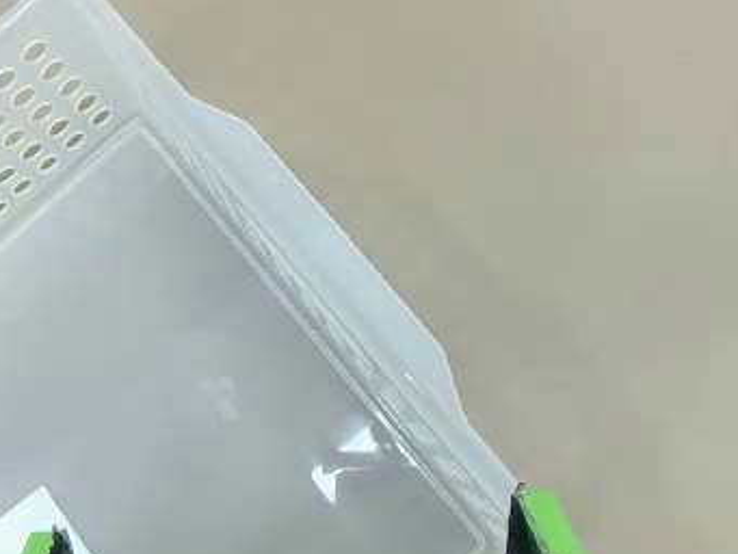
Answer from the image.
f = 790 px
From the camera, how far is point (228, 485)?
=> about 9.4 in
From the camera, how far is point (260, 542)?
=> about 9.3 in
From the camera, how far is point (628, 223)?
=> about 9.7 in
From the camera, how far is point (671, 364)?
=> about 9.4 in
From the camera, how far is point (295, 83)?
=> about 10.0 in
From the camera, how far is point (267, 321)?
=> about 9.6 in
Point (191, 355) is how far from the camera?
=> about 9.6 in
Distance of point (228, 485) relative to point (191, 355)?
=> about 1.7 in
